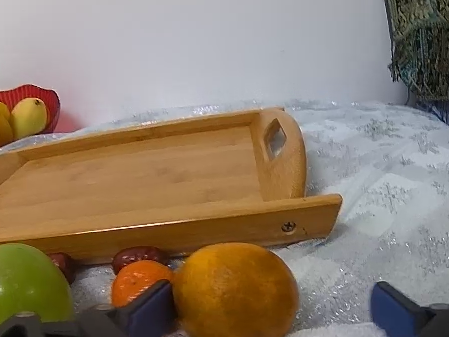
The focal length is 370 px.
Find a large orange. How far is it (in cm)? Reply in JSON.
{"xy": [236, 296], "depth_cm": 12.9}
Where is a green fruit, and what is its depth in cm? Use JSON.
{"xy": [16, 278], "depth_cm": 13.3}
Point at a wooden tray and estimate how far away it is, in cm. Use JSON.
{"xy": [186, 185], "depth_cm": 28.5}
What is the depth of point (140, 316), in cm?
10.1
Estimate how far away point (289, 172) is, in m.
0.236
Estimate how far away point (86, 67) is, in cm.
69.1
